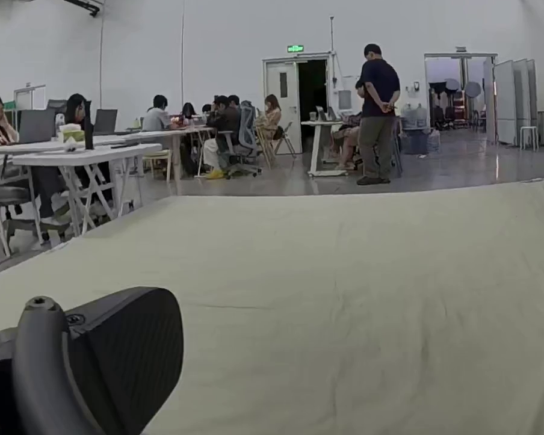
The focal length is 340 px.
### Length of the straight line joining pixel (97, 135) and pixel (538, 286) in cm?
Looks like 297.2 centimeters.

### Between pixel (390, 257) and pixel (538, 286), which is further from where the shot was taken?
It's pixel (390, 257).

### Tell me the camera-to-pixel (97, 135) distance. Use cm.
262.7 centimeters from the camera.

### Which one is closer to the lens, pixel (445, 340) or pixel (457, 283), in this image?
Pixel (445, 340) sits closer.

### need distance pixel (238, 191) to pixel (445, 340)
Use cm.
About 381.6 centimeters.

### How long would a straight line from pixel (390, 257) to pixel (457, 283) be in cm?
Looks like 20.2 centimeters.

